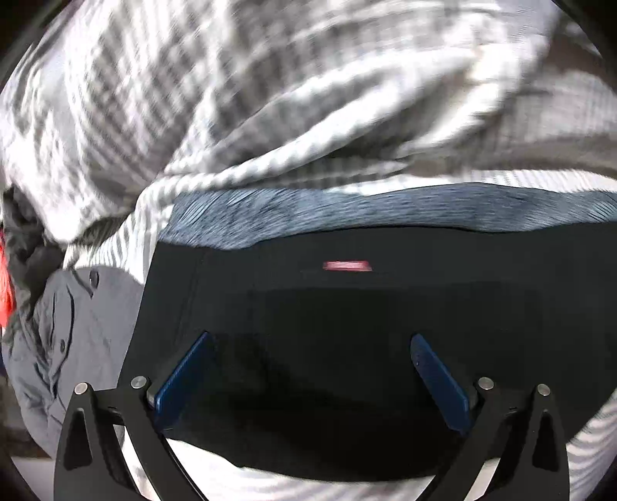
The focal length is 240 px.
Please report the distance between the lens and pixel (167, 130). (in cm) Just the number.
13.9
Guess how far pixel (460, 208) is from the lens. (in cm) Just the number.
13.0
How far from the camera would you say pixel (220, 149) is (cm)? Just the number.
15.2
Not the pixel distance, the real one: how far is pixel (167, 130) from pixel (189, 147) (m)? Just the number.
0.024
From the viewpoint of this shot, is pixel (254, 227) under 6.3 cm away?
no
